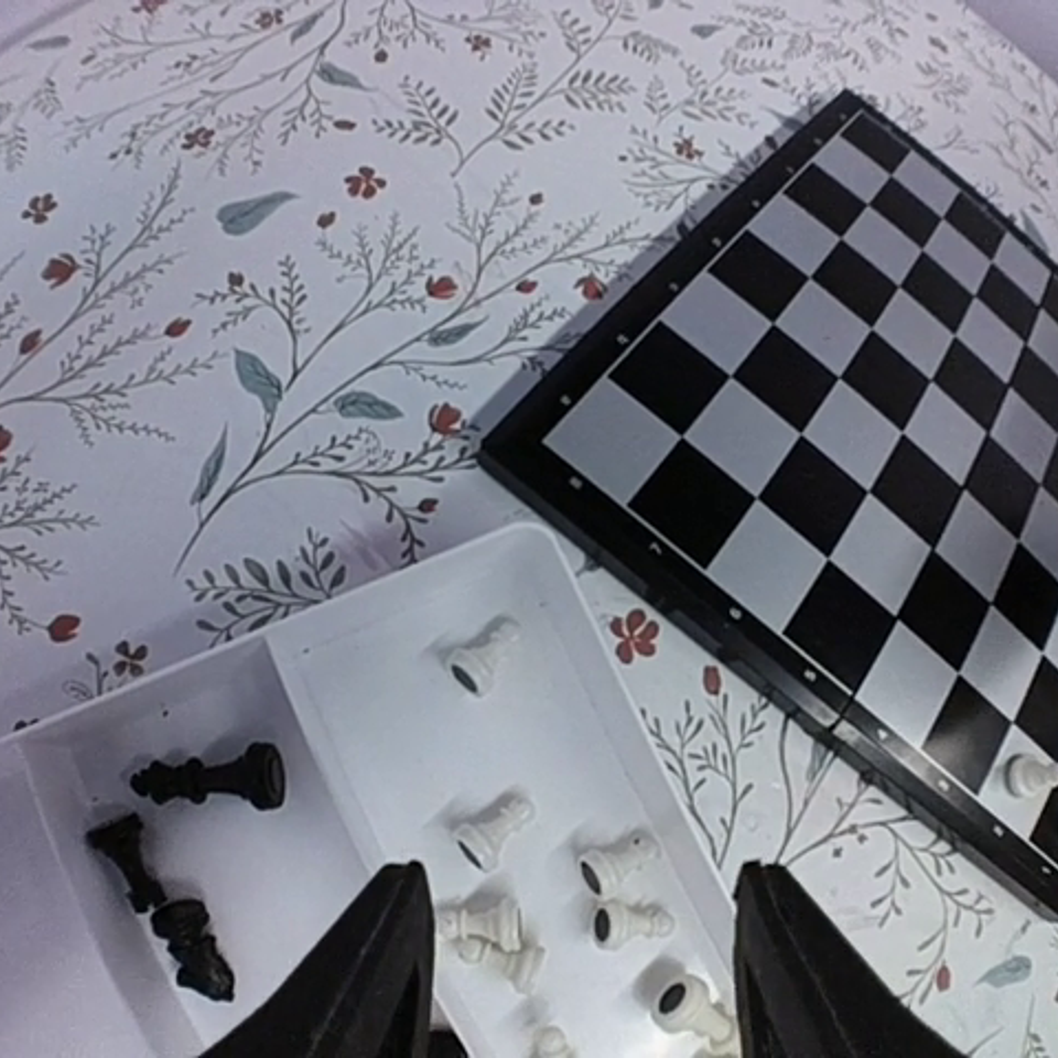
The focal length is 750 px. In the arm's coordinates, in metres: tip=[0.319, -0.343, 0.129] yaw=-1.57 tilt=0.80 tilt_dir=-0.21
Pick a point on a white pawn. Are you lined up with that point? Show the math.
White pawn: at (483, 836)
Going straight down, the gripper lands at: (499, 831)
Error right in the image ≈ -0.004 m
Error up in the image ≈ -0.001 m
Image right, in the arm's axes = (cos(yaw), sin(yaw)) = (cos(-1.57), sin(-1.57)) = (0.001, -1.000)
Image up, in the arm's axes = (-sin(yaw), cos(yaw)) = (1.000, 0.001)
Move = error right × image right + error up × image up = -0.004 × (0.001, -1.000) + (-0.001) × (1.000, 0.001) = (-0.001, 0.004) m
Target = tip + move = (0.319, -0.343) + (-0.001, 0.004) = (0.318, -0.339) m
Distance to move = √((-0.001)² + 0.004²) = 0.004 m
Lined up (within 0.02 m)? 0.004 < 0.02, so yes
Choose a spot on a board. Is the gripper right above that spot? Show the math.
Board: at (865, 446)
Going straight down, the gripper lands at: (499, 831)
Error right in the image ≈ 0.125 m
Error up in the image ≈ 0.127 m
Image right, in the arm's axes = (cos(yaw), sin(yaw)) = (cos(-1.57), sin(-1.57)) = (0.001, -1.000)
Image up, in the arm's axes = (-sin(yaw), cos(yaw)) = (1.000, 0.001)
Move = error right × image right + error up × image up = 0.125 × (0.001, -1.000) + 0.127 × (1.000, 0.001) = (0.127, -0.125) m
Target = tip + move = (0.319, -0.343) + (0.127, -0.125) = (0.446, -0.468) m
Distance to move = √(0.127² + (-0.125)²) = 0.178 m
Lined up (within 0.02 m)? 0.178 ≥ 0.02, so no
